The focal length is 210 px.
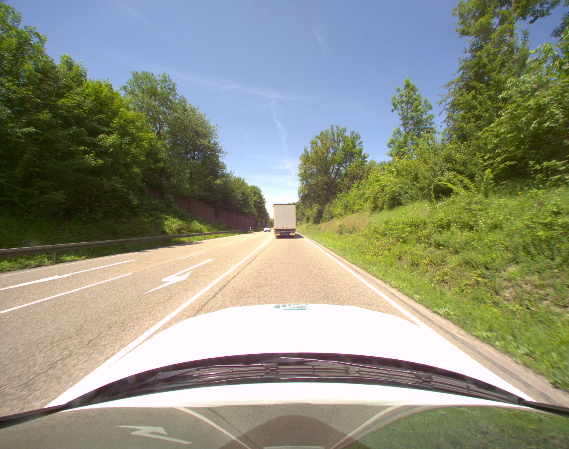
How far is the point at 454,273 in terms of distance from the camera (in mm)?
5241

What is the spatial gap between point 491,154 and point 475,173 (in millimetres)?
1176

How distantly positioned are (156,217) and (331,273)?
2139 centimetres

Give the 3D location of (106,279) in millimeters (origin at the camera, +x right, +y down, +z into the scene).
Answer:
(-5314, 1612, 6221)

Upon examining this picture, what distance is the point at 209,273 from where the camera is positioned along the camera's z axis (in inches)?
266

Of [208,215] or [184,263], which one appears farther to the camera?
[208,215]

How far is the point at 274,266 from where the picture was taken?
7.86m

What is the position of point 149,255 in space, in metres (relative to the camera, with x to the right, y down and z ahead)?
(-7.37, 1.68, 11.28)

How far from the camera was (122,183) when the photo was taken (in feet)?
50.3

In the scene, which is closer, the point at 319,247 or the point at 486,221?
the point at 486,221

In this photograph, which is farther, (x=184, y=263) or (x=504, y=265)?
(x=184, y=263)

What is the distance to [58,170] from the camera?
11483 millimetres

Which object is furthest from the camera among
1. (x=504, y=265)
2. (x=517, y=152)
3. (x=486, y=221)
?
(x=517, y=152)

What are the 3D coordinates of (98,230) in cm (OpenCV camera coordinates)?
(-1268, 46, 1417)

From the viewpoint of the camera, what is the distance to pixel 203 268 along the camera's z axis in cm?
758

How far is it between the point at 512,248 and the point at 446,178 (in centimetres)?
643

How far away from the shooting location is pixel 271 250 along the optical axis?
1297 centimetres

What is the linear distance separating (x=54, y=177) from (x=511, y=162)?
21028mm

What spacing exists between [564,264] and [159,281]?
8.46 m

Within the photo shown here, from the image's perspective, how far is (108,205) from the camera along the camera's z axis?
16.8 meters

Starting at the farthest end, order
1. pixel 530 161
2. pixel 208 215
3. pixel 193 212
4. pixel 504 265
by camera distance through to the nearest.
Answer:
pixel 208 215 > pixel 193 212 > pixel 530 161 > pixel 504 265

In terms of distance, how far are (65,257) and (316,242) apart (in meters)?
15.7

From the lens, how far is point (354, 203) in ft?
77.4
